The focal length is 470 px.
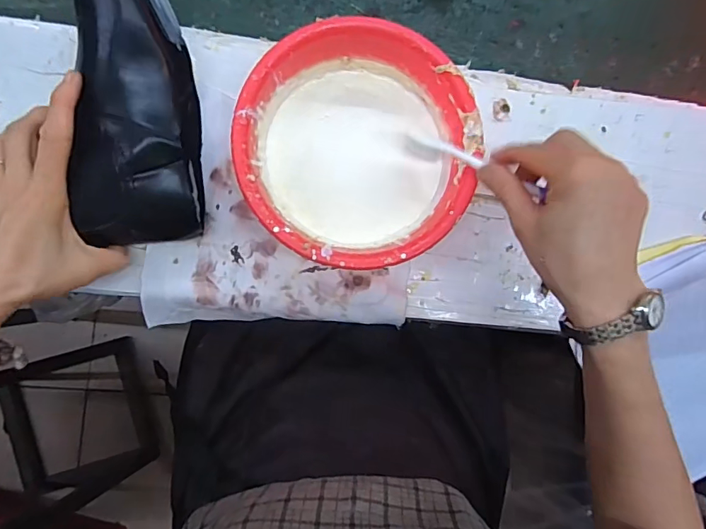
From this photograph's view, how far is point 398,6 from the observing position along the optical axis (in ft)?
1.56

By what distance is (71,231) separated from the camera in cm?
35.8

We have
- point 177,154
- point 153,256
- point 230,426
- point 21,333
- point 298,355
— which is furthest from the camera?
point 21,333

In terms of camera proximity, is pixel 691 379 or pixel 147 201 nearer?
pixel 147 201

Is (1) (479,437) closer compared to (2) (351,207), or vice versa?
(2) (351,207)

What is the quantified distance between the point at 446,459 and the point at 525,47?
42.0 centimetres

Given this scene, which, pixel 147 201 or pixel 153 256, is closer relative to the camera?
pixel 147 201

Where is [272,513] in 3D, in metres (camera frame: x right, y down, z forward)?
(-0.050, 0.153, 0.288)

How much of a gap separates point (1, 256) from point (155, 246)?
0.383ft

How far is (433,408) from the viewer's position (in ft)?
1.55

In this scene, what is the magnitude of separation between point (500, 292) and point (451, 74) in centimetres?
20.8

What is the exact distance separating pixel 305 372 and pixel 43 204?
27.9 cm

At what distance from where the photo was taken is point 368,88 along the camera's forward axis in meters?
0.41

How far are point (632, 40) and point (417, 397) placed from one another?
44.2 centimetres

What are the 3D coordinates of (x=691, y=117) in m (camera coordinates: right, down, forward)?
(0.340, -0.148, 0.465)

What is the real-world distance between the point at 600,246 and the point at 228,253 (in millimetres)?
300

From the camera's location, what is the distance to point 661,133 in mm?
465

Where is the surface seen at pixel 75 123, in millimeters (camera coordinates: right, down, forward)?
(-202, -102, 341)

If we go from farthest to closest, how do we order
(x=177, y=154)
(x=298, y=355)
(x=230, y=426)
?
(x=298, y=355) > (x=230, y=426) > (x=177, y=154)

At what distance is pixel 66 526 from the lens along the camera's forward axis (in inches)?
36.66

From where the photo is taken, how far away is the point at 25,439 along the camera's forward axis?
1102 millimetres

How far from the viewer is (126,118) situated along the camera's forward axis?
349mm

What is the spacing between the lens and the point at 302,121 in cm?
40.7
